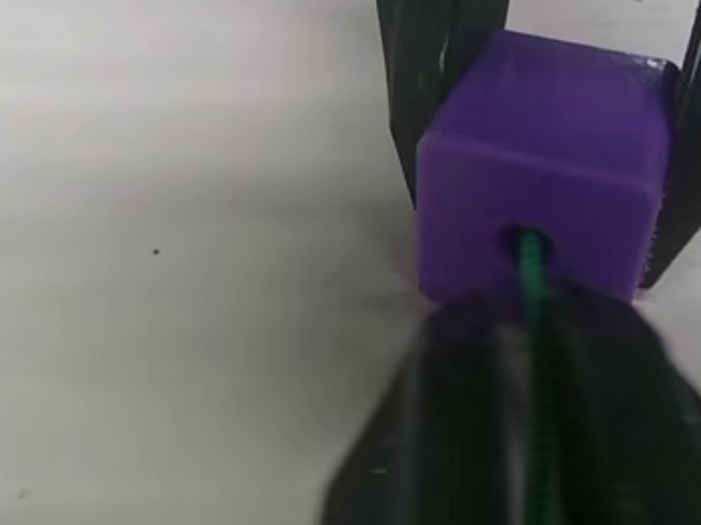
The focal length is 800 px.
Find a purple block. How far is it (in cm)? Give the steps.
Position in the image: (545, 141)
Opposite edges: (417, 163), (664, 180)
Size in pixels = √((664 − 417)² + (180 − 163)²) = 248 px
Physical size ≈ 2.9 cm
Distance from the camera = focal length × physical size / size in pixels = 800 × 2.9 / 248 = 9.4 cm
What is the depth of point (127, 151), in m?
0.13
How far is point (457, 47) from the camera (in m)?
0.10
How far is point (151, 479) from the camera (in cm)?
9.3
